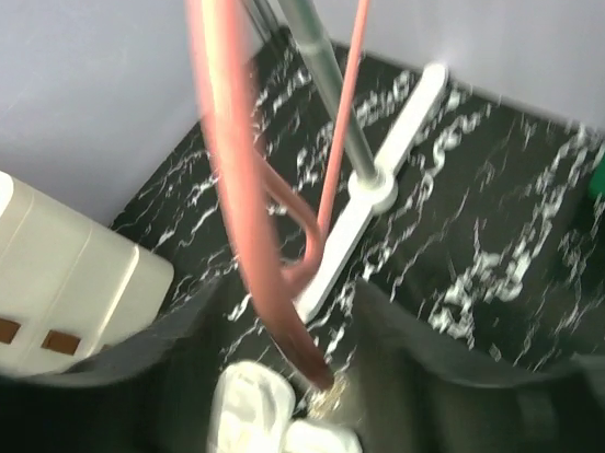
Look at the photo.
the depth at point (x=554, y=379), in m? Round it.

0.04 metres.

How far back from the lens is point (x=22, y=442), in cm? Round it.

4 centimetres, roughly.

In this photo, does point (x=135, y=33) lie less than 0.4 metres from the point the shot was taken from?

no

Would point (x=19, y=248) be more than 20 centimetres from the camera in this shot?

yes

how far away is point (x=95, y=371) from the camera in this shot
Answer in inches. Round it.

It's about 3 inches away.

